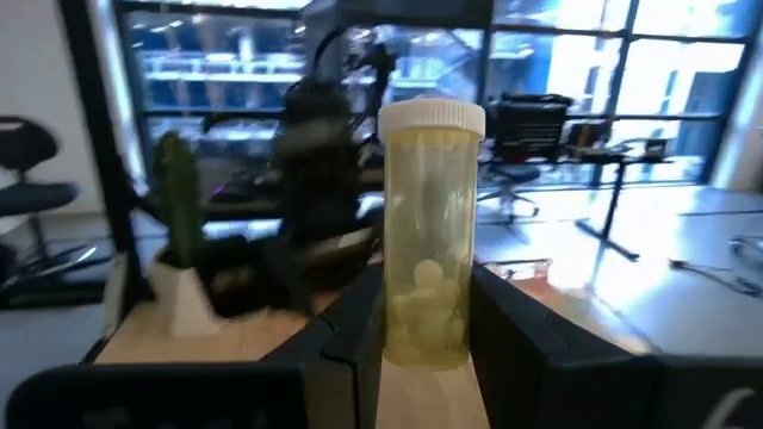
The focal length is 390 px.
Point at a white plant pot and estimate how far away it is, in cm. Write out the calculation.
Location: (175, 284)
Endpoints: (155, 257), (202, 335)
Apparent span = sqrt((202 - 155)^2 + (335 - 257)^2) = 91 px
True span: about 15.9 cm
Depth = focal length * true span / apparent span = 390 * 15.9 / 91 = 68.1 cm
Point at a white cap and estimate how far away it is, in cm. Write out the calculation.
Location: (422, 112)
Endpoints: (378, 119), (484, 119)
Apparent span = 484 - 378 = 106 px
True span: about 2.6 cm
Depth = focal length * true span / apparent span = 390 * 2.6 / 106 = 9.6 cm
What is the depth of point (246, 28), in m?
3.137
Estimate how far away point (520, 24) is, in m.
3.594
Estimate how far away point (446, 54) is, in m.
3.604
